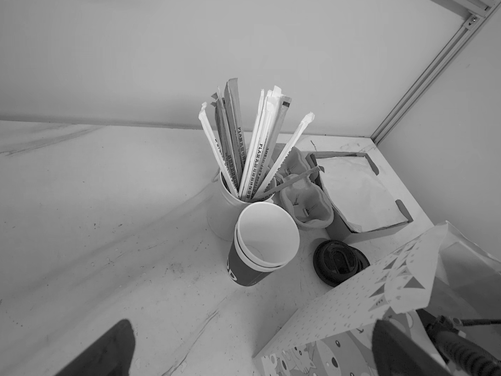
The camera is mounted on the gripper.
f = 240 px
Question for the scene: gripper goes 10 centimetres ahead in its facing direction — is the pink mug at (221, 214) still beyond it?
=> yes
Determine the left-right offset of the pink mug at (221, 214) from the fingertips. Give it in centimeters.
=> left by 5.9 centimetres
